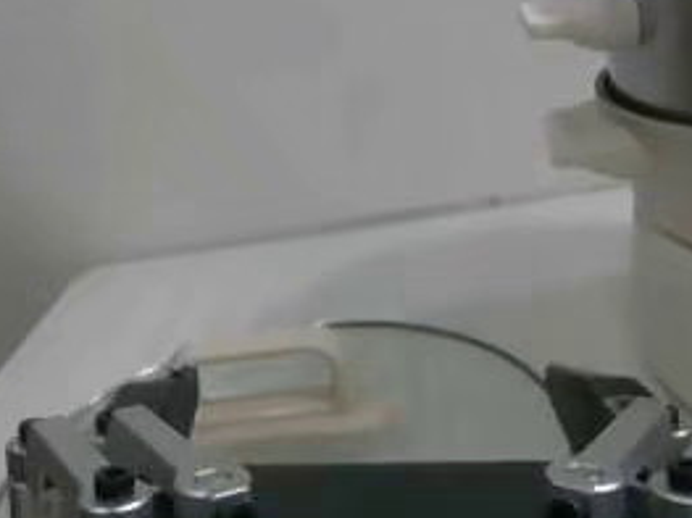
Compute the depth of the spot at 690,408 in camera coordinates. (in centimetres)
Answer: 40.4 cm
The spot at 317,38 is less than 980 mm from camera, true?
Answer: Yes
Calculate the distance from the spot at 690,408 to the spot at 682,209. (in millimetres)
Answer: 99 mm
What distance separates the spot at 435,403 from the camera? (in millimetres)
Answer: 462 mm
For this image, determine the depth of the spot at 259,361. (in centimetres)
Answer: 43.3 cm
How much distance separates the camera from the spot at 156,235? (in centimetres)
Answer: 75.4 cm
